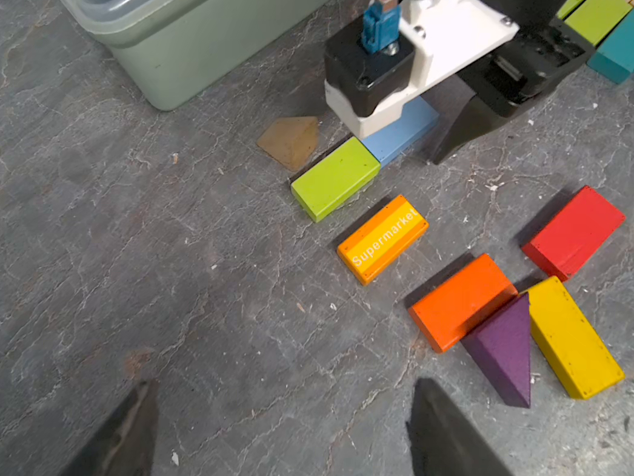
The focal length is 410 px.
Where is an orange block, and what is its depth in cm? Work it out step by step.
Pixel: (459, 304)
Edges: (423, 333), (502, 273)
Apparent size = √((502 − 423)² + (333 − 273)²) = 99 px
Real size ≈ 6.2 cm
Depth = focal length × real size / apparent size = 410 × 6.2 / 99 = 25.7 cm
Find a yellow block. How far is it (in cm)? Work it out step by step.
Pixel: (585, 365)
Edges: (544, 355), (590, 324)
Apparent size = √((590 − 544)² + (355 − 324)²) = 55 px
Real size ≈ 3.2 cm
Depth = focal length × real size / apparent size = 410 × 3.2 / 55 = 23.9 cm
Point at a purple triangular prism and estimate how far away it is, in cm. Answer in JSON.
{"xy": [496, 345], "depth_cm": 22.9}
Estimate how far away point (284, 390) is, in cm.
25.2
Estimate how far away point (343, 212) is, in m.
0.296
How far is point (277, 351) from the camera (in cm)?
26.1
